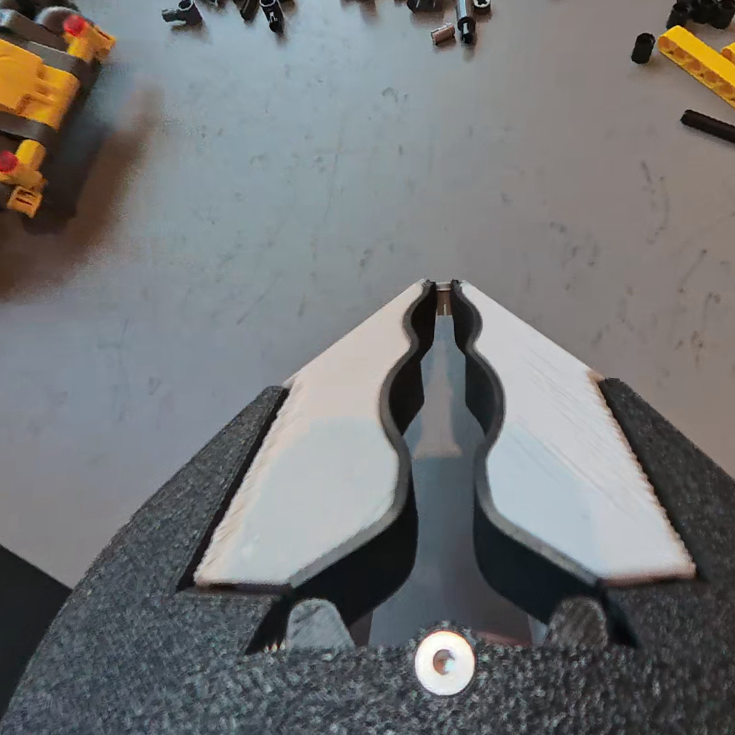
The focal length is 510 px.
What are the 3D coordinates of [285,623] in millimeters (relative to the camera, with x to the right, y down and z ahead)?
(-9, 30, 64)

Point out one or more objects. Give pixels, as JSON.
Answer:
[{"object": "small grey pin", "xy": [442, 298]}]

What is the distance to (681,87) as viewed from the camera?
177mm

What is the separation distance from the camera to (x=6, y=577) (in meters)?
0.283

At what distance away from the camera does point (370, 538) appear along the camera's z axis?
2.76 inches

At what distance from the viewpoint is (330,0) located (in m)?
0.230

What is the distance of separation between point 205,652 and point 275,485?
0.077 feet

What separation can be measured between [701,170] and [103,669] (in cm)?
21.1

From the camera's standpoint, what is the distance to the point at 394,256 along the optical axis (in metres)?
0.185

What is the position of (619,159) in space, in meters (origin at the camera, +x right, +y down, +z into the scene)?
(0.096, -0.079, 0.175)

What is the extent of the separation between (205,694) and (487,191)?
0.174m

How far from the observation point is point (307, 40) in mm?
225

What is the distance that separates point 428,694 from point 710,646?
32 mm

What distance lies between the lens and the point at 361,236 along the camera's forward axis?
0.626 feet

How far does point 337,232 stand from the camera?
194 millimetres
